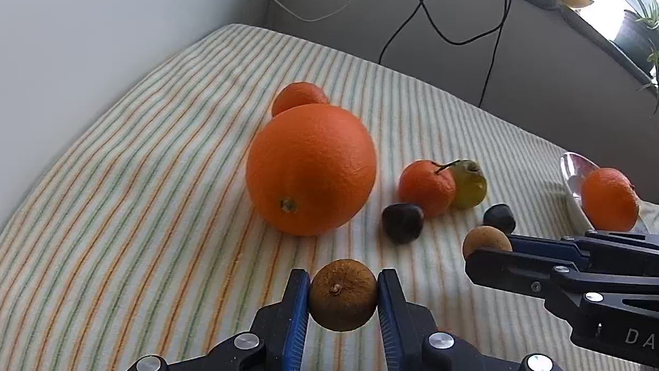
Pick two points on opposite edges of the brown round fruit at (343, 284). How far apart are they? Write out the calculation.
Real span ≈ 2.7 cm
Edges: (343, 259), (343, 332)
Span in pixels = 332 - 259 = 73 px
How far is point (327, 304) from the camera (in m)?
0.109
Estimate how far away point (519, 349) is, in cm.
15.7
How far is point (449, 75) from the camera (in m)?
0.548
